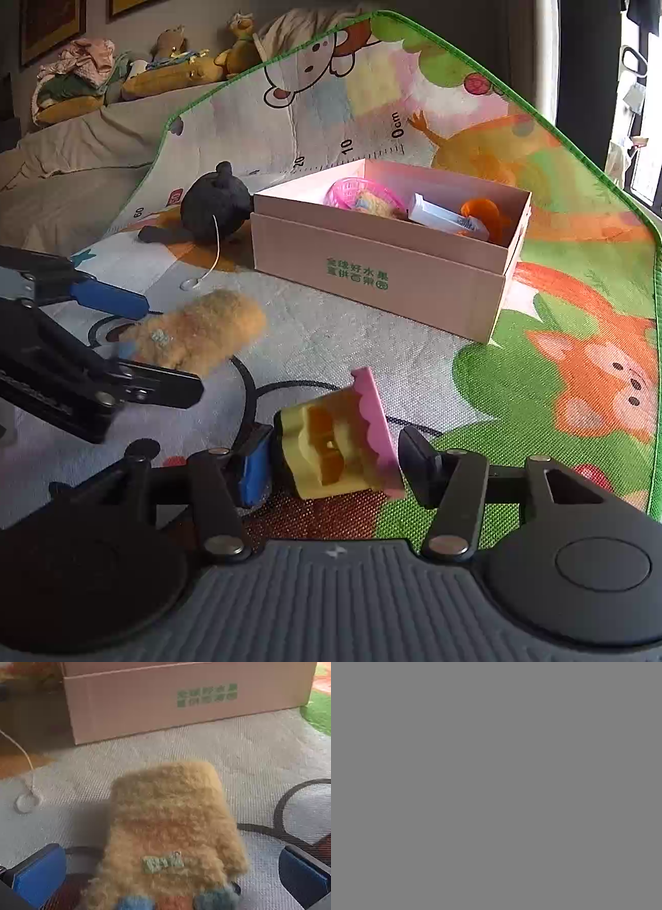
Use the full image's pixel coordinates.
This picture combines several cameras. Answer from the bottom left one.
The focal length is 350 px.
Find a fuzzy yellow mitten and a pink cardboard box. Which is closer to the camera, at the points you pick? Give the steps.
Fuzzy yellow mitten: pixel (170, 824), depth: about 15.3 cm
Pink cardboard box: pixel (188, 689), depth: about 23.8 cm
Comparison: 15.3 < 23.8
Closer: fuzzy yellow mitten
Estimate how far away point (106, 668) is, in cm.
21.1
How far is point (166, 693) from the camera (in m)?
0.234
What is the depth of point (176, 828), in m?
0.152
